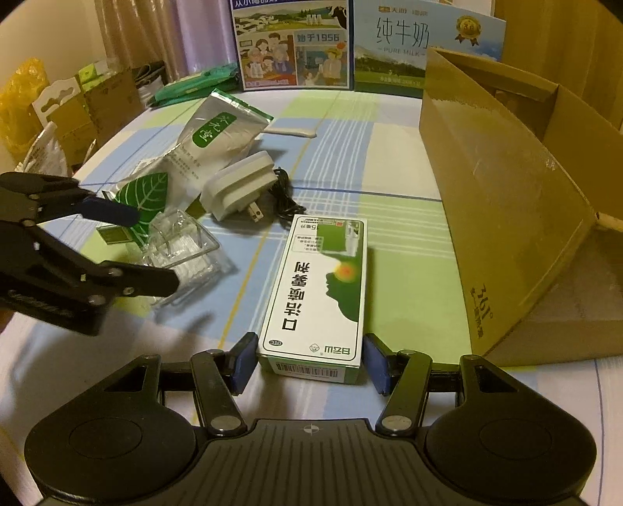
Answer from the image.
1. How far from the open cardboard box at pixel 506,202 is the green-and-white medicine carton at pixel 317,288 in cm?
11.4
2. Can you tell how far the green-and-white medicine carton at pixel 317,288 is from the camera in cm?
15.0
3. Which of these two is further from the camera: the open cardboard box at pixel 506,202, the checked tablecloth at pixel 389,164?
checked tablecloth
4. How far from the camera would you say the spot at 484,147 is in cm?
15.3
5. What's the camera's distance to the spot at 351,236 in cm?
17.4
6. Compute the depth of the spot at 525,241 in camera coordinates. (Unit: cm)
11.0
7. Camera distance of the spot at 101,187 in cm?
33.1
8. Depth estimate for the spot at 64,269, please. (Unit: cm)
10.0
